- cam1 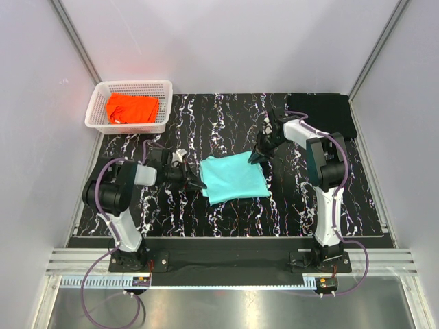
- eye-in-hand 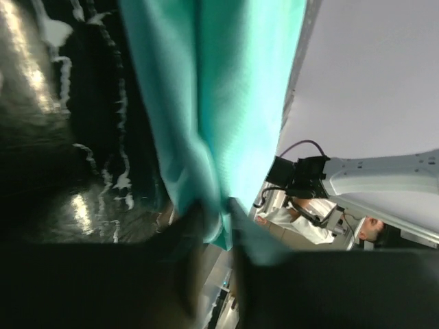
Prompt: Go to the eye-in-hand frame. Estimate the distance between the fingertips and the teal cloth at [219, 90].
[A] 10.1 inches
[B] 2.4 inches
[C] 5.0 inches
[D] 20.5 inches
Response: [B]

